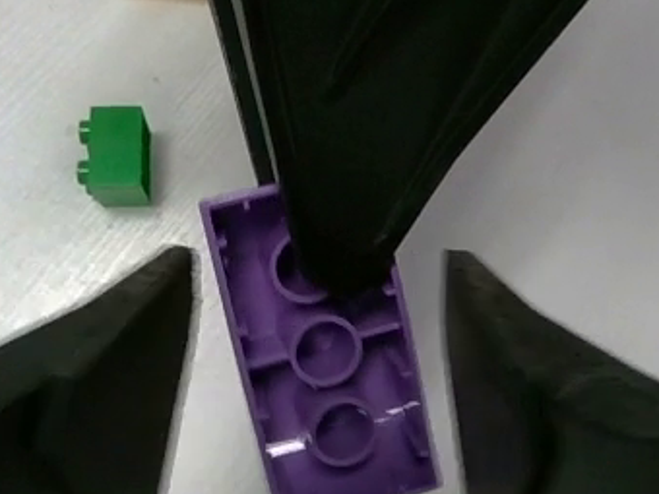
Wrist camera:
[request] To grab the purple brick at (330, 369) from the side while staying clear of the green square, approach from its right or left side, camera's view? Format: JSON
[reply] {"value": "right"}
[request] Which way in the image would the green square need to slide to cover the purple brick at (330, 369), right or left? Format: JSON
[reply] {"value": "right"}
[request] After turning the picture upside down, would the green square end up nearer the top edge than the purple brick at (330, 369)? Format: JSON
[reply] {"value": "no"}
